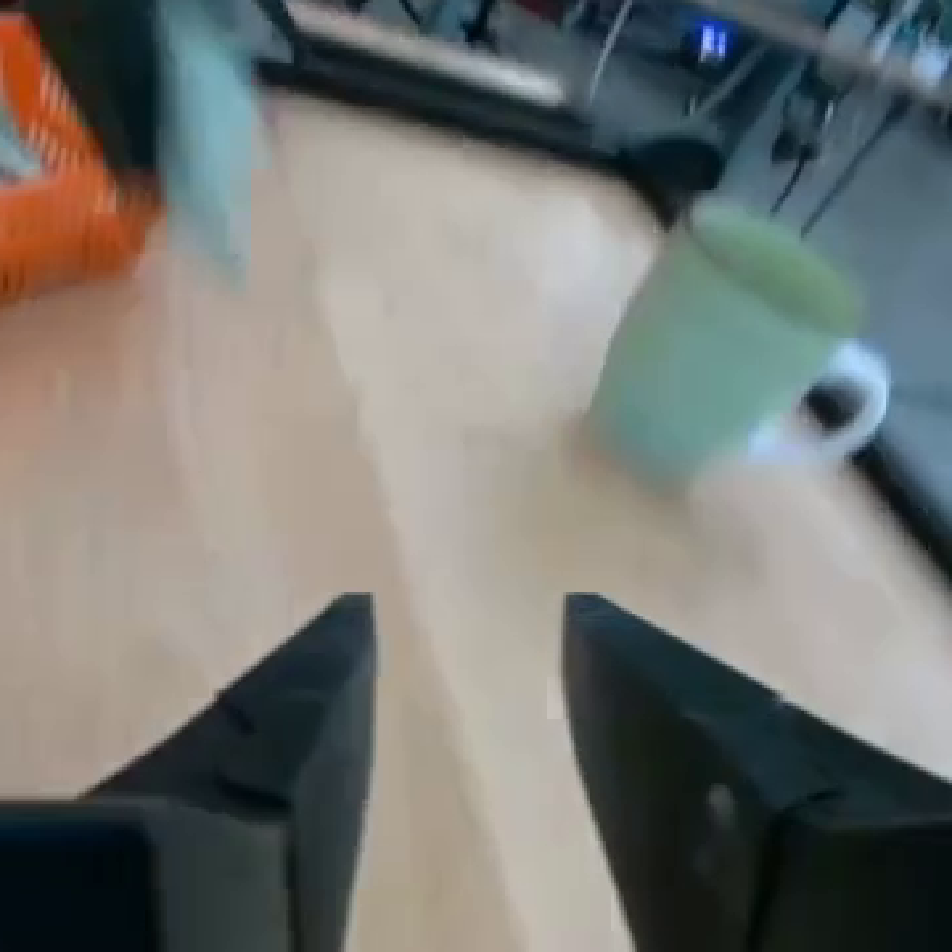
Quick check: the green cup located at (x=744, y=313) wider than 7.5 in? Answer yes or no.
No.
